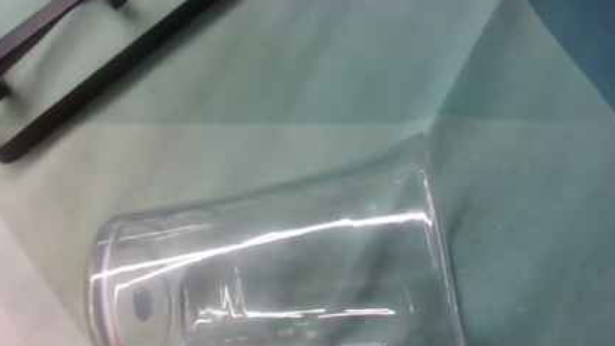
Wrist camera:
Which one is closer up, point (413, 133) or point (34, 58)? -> point (413, 133)
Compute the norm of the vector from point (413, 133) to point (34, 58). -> 21.2 cm
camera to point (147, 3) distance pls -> 37.8 cm
